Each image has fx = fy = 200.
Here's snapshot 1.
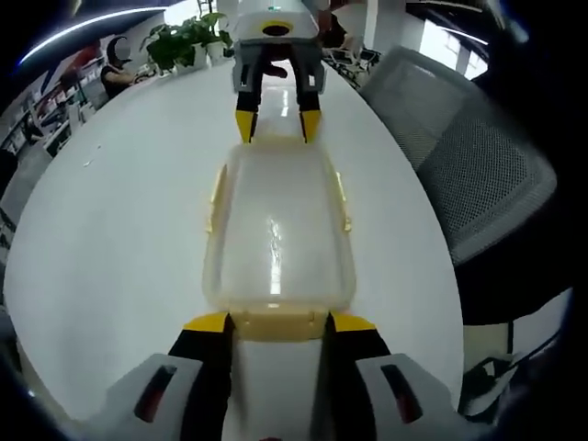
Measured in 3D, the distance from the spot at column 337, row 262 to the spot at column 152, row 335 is 6.4 in.
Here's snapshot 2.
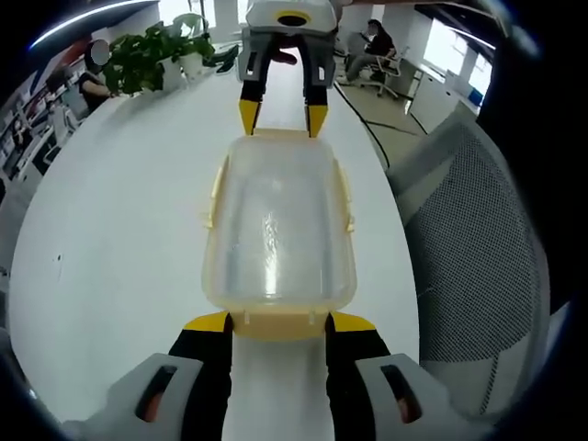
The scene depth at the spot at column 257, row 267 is 6.9 in.
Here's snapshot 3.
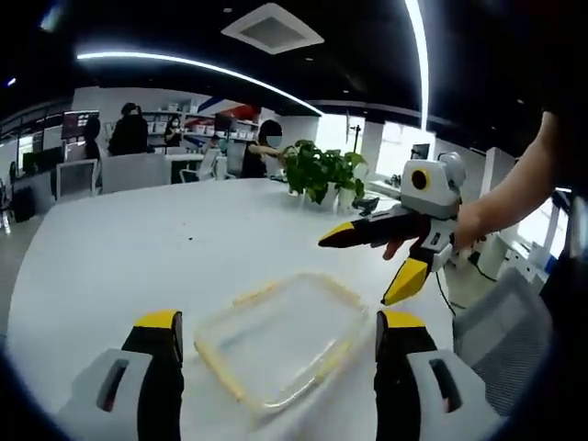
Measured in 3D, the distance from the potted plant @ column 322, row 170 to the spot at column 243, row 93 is 232.4 in.
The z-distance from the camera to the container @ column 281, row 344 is 8.4 in.
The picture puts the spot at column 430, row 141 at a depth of 163.3 in.
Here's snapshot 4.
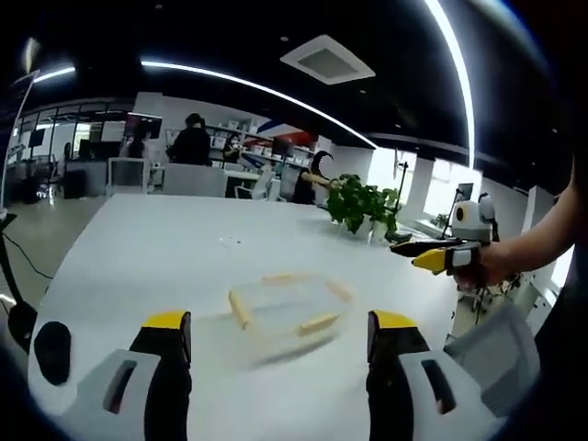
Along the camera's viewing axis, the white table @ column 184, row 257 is 16.3 in out.
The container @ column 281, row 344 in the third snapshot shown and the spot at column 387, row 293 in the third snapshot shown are 6.1 in apart.
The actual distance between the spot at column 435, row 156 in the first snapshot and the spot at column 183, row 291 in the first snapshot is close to 13.4 in.
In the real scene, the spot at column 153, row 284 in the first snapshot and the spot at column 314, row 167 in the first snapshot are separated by 7.7 in, point to point.
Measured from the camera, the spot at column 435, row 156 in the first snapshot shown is 8.3 in away.
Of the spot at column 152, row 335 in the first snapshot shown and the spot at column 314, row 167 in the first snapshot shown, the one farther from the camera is the spot at column 314, row 167 in the first snapshot shown.
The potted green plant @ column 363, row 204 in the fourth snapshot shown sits 31.2 in from the camera.
